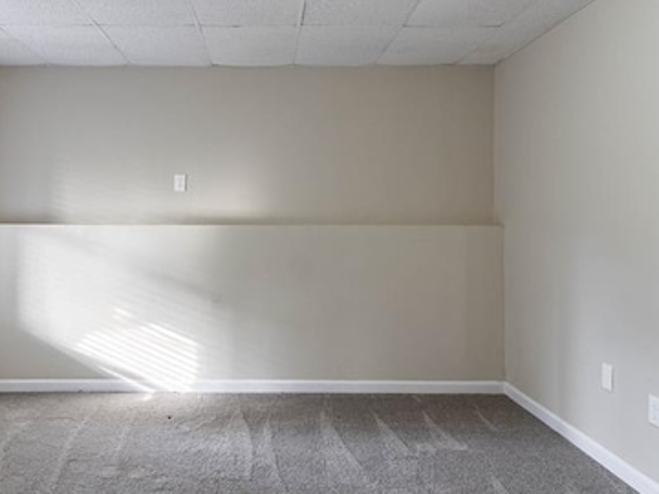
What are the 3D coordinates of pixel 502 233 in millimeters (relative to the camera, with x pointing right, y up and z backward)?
(1201, 102, -4111)

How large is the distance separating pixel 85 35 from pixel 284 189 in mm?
1661

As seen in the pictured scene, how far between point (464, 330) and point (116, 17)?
302 cm

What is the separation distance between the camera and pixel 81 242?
12.7 ft

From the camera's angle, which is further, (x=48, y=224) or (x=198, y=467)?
(x=48, y=224)

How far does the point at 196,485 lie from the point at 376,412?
140 centimetres

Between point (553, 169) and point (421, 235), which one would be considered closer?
point (553, 169)

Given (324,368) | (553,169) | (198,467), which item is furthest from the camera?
(324,368)

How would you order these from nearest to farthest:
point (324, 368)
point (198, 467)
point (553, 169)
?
point (198, 467) < point (553, 169) < point (324, 368)

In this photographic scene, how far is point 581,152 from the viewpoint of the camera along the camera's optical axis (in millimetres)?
3125

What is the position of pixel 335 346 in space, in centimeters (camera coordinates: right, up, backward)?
(3, -70, -406)

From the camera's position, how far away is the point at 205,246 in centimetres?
397

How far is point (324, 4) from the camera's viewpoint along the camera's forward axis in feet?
9.53

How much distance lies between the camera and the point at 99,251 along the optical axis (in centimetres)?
389

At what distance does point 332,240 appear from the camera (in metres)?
4.02

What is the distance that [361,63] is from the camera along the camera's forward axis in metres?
4.03

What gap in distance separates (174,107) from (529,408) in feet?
10.3

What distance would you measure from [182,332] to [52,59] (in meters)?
2.10

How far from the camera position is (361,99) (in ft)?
13.6

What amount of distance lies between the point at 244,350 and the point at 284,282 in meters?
0.55

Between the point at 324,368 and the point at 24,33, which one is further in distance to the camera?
the point at 324,368

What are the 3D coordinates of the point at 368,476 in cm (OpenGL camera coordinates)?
(18, -109, -277)

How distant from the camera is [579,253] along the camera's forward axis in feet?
10.4
